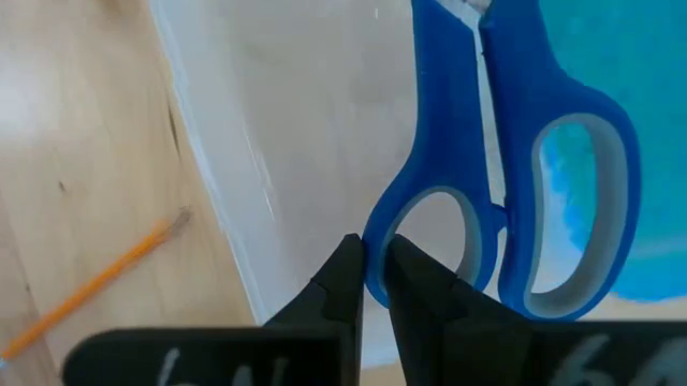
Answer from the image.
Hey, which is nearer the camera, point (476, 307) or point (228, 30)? Point (476, 307).
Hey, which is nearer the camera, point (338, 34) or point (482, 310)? Point (482, 310).
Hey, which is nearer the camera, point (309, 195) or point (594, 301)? Point (594, 301).
